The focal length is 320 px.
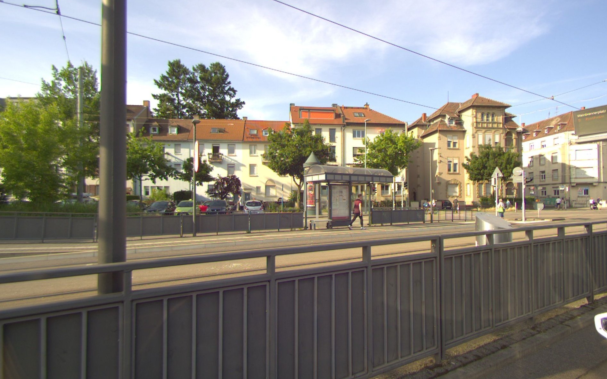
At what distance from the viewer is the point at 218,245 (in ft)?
34.0

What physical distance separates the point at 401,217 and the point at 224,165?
34327 mm

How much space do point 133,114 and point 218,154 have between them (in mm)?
13605

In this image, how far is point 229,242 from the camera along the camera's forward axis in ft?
34.8

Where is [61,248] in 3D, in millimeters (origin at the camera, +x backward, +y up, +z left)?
(-8551, -1527, 6554)

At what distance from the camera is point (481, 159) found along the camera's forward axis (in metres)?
41.7

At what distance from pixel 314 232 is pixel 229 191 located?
1463 inches

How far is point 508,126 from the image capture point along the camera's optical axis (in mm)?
50908

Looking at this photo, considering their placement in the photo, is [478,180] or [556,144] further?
[556,144]

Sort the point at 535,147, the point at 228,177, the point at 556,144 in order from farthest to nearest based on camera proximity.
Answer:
the point at 535,147
the point at 556,144
the point at 228,177

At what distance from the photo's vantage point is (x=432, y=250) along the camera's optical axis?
906 cm

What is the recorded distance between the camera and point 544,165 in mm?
66223

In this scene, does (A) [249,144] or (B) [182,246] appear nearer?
(B) [182,246]

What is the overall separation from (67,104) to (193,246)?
35868 millimetres

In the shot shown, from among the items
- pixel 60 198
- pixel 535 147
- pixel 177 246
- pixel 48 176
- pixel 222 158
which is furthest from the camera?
pixel 535 147

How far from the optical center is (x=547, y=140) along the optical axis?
65.8 m

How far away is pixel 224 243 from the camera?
1054 centimetres

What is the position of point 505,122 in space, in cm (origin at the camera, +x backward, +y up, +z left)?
(-5057, 1038, -3243)

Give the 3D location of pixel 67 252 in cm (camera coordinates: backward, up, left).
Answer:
(-842, -161, 629)

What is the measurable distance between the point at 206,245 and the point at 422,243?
7191 mm

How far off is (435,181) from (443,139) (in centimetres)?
662

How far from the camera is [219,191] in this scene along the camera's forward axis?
1632 inches

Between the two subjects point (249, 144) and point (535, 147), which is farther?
point (535, 147)
